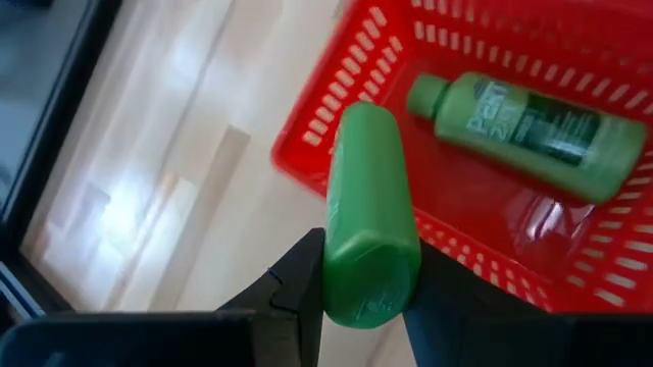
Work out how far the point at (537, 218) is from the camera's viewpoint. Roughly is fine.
About 18 cm.
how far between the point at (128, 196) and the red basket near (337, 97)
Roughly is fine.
Around 23 cm, point to point.
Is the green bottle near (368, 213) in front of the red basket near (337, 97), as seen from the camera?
Yep.
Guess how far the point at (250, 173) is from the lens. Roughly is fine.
It's about 26 cm away.
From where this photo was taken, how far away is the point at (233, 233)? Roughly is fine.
Close to 26 cm.
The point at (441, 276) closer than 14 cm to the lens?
Yep.
